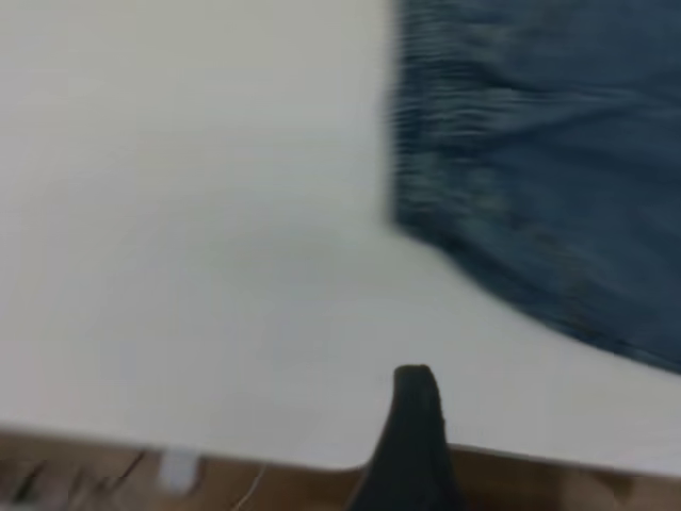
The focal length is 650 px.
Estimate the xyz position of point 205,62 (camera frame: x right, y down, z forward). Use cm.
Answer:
(-9.4, -13.5, 46.2)

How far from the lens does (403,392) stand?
0.113m

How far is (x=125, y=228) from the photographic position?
0.423 meters

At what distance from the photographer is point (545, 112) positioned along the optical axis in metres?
0.422

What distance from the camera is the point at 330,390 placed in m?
0.387

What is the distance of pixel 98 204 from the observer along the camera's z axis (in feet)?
1.408

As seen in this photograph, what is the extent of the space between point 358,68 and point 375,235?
12.5cm

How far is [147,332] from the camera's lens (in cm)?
40.1

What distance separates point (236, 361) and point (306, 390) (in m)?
0.046

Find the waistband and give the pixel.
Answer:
[448,139]

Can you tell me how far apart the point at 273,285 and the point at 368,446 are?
11.3 centimetres

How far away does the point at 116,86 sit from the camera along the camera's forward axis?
0.455 metres

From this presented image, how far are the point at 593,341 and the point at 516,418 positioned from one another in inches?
2.64

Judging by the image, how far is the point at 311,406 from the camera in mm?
384

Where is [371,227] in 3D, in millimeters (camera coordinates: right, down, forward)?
(20, -18, 420)
